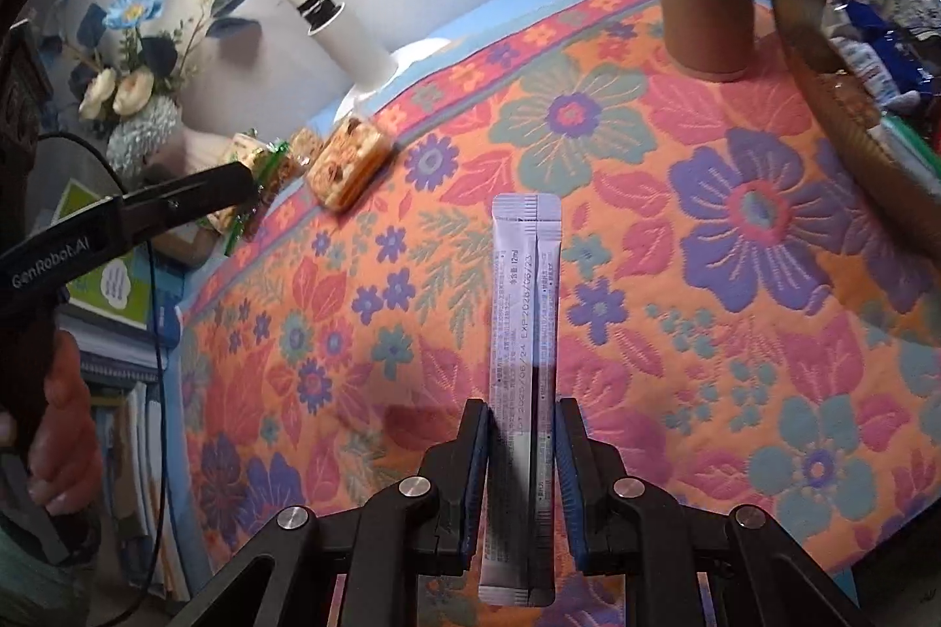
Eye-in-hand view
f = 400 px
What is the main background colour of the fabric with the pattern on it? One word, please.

Orange

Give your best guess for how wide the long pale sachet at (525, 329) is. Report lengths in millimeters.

Approx. 20 millimetres.

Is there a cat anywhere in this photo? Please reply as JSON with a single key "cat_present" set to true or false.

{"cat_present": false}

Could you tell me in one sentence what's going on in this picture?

A black two-jawed gripper holds a long, pale, printed sachet above a table covered with a bright floral cloth, with snacks, flowers and books around the edges.

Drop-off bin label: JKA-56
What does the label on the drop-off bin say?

The drop-off bin's label is JKA-56.

